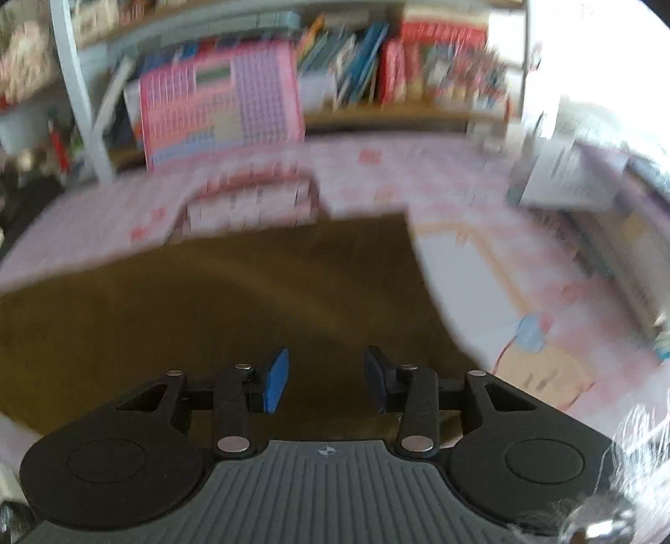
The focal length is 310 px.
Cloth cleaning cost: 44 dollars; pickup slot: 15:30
Range to the surface at 451,302?
Answer:
about 24.9 centimetres
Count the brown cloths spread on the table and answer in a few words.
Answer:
One brown cloth
Tell me the distance from the camera to the surface at 300,165.
Answer:
about 46.4 centimetres
is the surface at 368,161 further away than 110 centimetres from cam
Answer:
no
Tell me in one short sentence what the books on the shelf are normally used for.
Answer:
They are normally used for reading.
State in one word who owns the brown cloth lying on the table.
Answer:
Unknown
What's the additional depth of the pink keyboard-like toy seen at 217,100 compared with the pink patterned table cover seen at 439,175?
Answer:
about 7.9 centimetres
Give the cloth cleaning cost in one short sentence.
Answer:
The cloth cleaning cost is 44 dollars.
